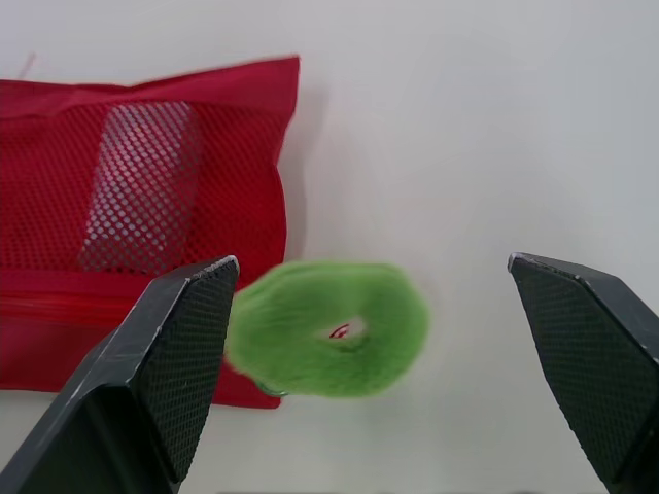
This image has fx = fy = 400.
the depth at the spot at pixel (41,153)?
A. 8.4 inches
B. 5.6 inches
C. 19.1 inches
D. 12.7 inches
A. 8.4 inches

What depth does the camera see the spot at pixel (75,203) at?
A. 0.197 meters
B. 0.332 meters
A. 0.197 meters

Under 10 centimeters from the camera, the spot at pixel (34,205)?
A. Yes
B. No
B. No

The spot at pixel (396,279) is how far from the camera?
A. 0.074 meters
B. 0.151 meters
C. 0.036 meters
B. 0.151 meters

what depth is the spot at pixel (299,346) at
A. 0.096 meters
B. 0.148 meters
B. 0.148 meters

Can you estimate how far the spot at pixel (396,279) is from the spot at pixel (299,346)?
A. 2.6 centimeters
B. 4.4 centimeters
B. 4.4 centimeters

